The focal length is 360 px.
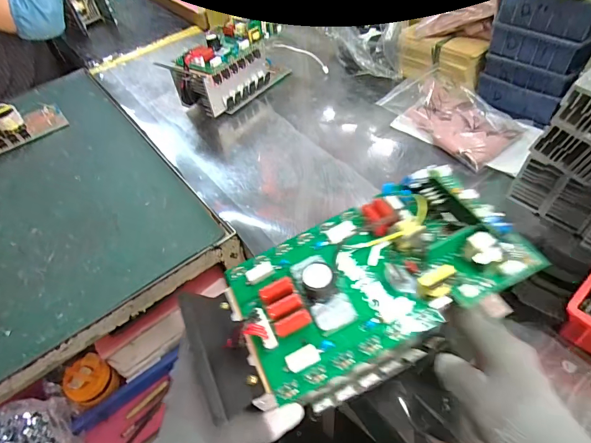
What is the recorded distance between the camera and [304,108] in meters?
0.75

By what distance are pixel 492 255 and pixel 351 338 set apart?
4.76 inches

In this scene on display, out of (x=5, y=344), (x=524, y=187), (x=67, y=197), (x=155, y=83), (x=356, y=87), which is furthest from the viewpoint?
(x=155, y=83)

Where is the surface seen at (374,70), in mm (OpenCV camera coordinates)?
(151, -290, 707)

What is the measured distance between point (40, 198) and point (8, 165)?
0.501 feet

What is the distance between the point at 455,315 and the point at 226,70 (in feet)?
1.92

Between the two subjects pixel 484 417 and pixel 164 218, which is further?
pixel 164 218

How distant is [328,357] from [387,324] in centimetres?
5.1

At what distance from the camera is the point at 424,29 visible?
0.69 meters

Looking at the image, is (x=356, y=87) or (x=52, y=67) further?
(x=52, y=67)

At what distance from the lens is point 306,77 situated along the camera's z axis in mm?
818

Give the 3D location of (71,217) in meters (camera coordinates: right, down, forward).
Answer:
(-0.374, -0.006, 0.594)

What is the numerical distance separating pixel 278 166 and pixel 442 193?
1.188ft

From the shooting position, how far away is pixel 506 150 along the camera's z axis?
23.25 inches

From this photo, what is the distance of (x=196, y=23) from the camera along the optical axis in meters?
0.98

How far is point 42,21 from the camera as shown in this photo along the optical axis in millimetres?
857

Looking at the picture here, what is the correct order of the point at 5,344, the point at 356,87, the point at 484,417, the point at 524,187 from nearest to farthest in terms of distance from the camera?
the point at 484,417 < the point at 5,344 < the point at 524,187 < the point at 356,87

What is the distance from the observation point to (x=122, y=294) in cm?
49.2

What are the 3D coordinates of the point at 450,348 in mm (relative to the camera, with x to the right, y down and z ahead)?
(135, 111, 324)

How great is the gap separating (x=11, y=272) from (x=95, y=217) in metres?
0.14

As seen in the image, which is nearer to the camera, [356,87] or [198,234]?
[198,234]

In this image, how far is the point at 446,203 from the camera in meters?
0.31

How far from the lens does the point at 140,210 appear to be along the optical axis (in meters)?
0.59
